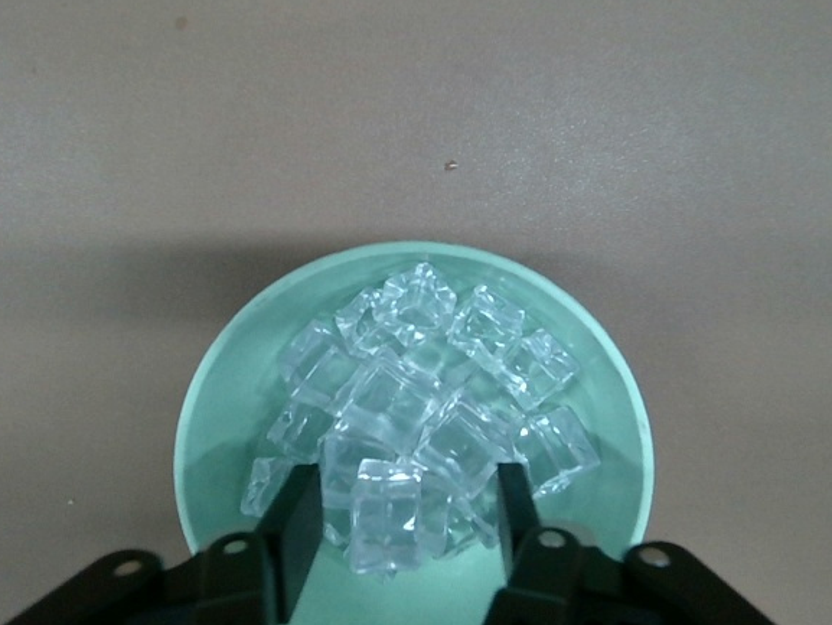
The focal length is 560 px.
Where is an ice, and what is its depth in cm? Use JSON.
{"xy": [554, 448], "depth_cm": 17.9}
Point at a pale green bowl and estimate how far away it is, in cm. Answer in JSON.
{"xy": [234, 400], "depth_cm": 17.1}
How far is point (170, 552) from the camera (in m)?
0.214
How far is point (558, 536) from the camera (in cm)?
11.4
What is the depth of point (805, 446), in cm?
20.9
